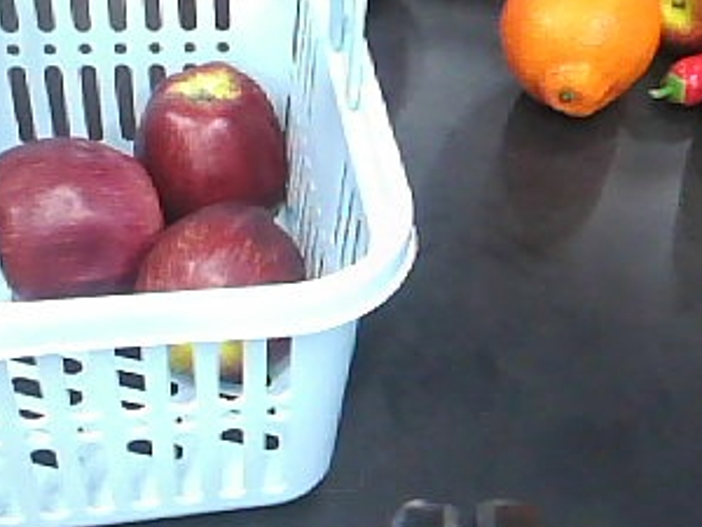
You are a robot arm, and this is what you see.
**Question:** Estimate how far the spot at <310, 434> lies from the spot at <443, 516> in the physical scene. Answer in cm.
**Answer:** Roughly 33.5 cm.

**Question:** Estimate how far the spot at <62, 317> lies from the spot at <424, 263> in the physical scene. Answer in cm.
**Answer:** Roughly 26.5 cm.

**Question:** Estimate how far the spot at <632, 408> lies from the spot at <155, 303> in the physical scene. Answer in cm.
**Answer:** Roughly 25.7 cm.

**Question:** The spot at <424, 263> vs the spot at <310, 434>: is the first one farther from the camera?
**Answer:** yes

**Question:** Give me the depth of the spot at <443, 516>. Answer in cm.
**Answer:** Around 11.1 cm.

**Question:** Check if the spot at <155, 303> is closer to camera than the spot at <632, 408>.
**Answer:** yes

